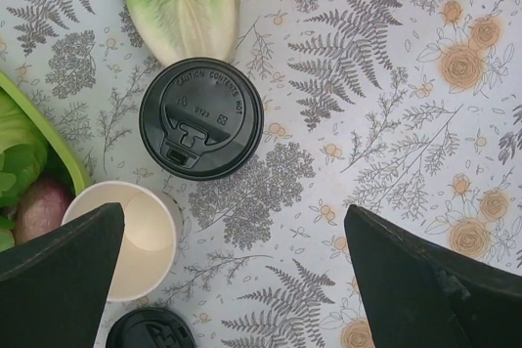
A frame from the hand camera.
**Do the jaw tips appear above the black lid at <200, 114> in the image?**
no

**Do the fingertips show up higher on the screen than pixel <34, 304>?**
yes

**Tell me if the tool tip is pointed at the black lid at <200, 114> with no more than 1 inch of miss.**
no

